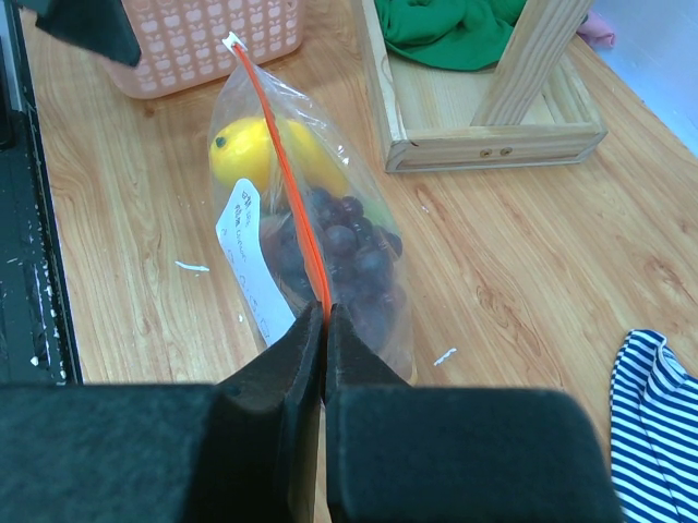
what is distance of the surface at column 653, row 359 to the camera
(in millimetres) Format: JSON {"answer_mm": 366}
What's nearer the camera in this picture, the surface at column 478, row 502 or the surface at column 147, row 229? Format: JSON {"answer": "surface at column 478, row 502"}
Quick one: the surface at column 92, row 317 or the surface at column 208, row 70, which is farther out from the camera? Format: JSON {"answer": "surface at column 208, row 70"}
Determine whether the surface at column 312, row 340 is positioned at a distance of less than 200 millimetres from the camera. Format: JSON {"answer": true}
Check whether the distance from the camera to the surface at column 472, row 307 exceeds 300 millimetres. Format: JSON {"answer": true}
